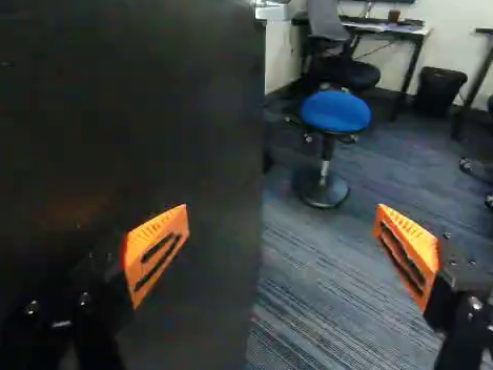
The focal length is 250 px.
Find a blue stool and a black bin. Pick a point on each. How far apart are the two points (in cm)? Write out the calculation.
Blue stool: pixel (332, 112), depth ≈ 116.4 cm
Black bin: pixel (439, 86), depth ≈ 230.0 cm
Offset in the image plane ≈ 133.3 cm
Depth offset = 230.0 − 116.4 = 113.6 cm
Distance = √(offset in the image plane² + depth offset²) = √(133.3² + 113.6²) = 175.1 cm
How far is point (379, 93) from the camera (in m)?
2.831
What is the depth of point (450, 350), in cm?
8.5
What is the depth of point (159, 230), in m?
0.151
